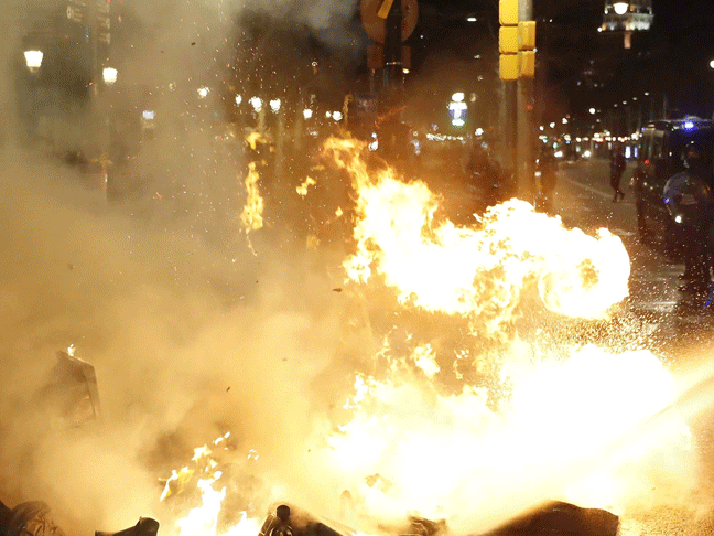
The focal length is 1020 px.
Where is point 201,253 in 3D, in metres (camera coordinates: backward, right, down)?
(-7.82, -1.17, -0.11)

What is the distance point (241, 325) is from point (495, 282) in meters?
1.64

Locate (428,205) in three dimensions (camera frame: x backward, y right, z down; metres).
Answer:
(-6.69, 0.47, -0.41)

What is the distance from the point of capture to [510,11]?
11674 millimetres

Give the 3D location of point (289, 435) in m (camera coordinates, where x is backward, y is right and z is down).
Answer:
(-5.49, -0.36, 0.89)

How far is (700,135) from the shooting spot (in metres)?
16.9

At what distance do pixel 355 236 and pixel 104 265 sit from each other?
1608 millimetres

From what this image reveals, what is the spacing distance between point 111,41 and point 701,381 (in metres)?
5.31

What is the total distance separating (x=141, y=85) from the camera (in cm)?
780

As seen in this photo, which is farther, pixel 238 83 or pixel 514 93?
pixel 514 93

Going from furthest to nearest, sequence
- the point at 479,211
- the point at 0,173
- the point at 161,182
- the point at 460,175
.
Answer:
the point at 460,175
the point at 479,211
the point at 161,182
the point at 0,173

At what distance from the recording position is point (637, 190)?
740 inches

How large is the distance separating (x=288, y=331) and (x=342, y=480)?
1037 millimetres

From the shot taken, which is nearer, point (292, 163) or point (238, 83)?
point (238, 83)

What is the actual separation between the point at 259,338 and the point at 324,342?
0.37 m

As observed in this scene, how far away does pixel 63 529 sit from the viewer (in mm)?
4808

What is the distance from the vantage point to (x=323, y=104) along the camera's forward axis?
15089 millimetres

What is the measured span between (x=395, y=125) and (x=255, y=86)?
203 cm

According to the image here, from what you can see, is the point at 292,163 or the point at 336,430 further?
the point at 292,163

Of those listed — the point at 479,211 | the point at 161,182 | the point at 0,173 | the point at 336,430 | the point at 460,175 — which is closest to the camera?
the point at 336,430

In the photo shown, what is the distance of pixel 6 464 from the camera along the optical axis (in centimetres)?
520

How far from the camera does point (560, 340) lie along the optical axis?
908 cm

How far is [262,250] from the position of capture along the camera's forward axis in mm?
7959
